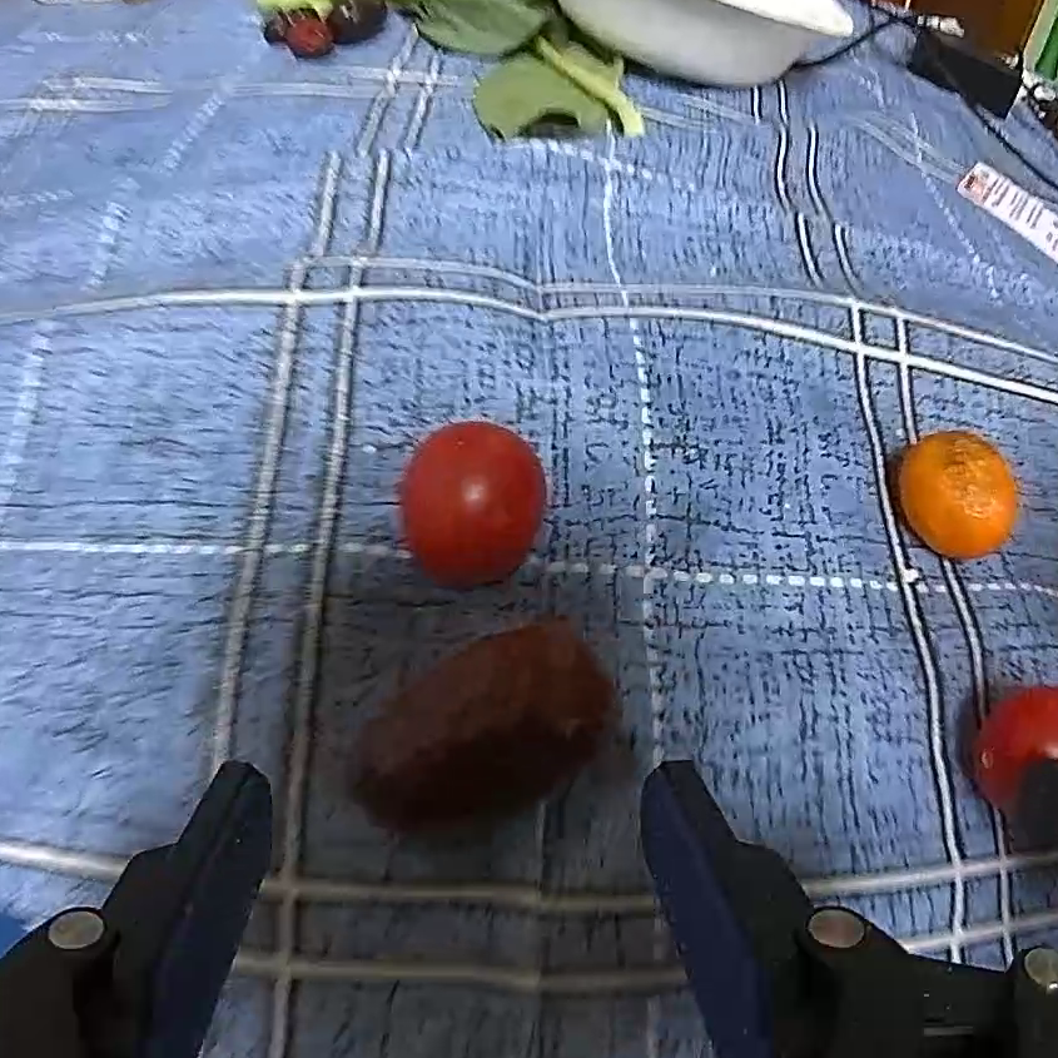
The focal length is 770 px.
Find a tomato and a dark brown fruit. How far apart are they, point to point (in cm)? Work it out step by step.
Tomato: at (468, 495), depth: about 14.4 cm
Dark brown fruit: at (510, 715), depth: about 12.1 cm
Offset across the image: about 3.8 cm
Depth offset = 14.4 - 12.1 = 2.3 cm
Total distance = sqrt(offset across the image^2 + depth offset^2) = sqrt(3.8^2 + 2.3^2) = 4.4 cm
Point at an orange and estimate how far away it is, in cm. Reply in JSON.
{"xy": [955, 483], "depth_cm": 15.4}
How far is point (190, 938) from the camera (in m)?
0.077
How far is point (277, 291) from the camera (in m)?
0.196
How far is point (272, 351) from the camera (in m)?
0.186
